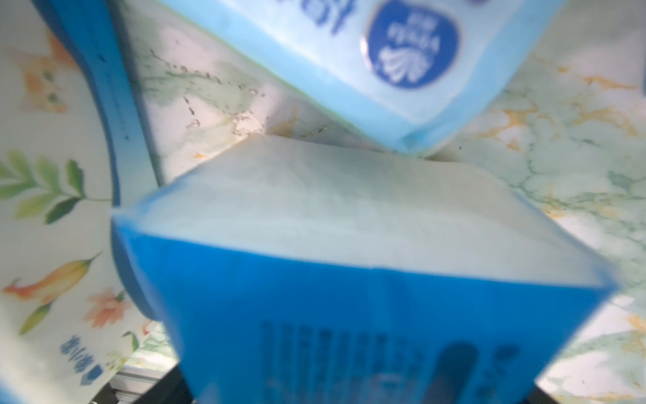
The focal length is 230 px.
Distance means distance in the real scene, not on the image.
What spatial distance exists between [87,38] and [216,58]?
0.115ft

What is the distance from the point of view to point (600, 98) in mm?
76

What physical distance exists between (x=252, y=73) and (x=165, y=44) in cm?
3.4

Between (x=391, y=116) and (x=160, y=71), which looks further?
(x=160, y=71)

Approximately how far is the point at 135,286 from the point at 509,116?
16.5cm

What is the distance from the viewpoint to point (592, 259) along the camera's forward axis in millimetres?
95

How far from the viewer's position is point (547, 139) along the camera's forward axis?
0.276 ft

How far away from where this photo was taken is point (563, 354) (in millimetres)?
133

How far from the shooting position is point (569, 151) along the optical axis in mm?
85

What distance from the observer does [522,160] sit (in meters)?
0.089

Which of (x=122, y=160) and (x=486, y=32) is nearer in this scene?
(x=486, y=32)

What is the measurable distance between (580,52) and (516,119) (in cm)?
2.5

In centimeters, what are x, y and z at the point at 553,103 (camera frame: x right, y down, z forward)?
(8.6, -3.4, 7.9)

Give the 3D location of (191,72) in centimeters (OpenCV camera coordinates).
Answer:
(-5.1, -4.7, 9.1)

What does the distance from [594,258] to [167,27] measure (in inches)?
7.86

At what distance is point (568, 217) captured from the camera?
3.78 inches

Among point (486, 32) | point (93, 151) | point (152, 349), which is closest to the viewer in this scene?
point (486, 32)

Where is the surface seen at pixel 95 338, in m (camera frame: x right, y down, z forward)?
(-0.083, 0.047, 0.090)

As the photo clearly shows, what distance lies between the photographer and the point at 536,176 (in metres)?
0.090

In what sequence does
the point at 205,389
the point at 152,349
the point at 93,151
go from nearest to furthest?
the point at 205,389, the point at 93,151, the point at 152,349

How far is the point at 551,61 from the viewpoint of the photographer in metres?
0.073

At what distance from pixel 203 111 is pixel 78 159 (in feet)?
0.136

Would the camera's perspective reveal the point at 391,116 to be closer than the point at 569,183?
Yes
